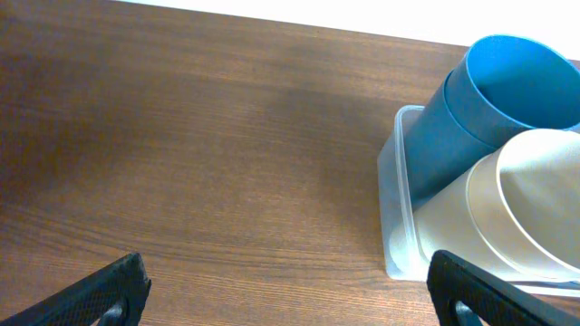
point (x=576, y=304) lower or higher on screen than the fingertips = lower
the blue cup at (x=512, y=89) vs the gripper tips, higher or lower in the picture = higher
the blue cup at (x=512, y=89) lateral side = right
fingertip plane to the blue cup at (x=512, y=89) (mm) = 197
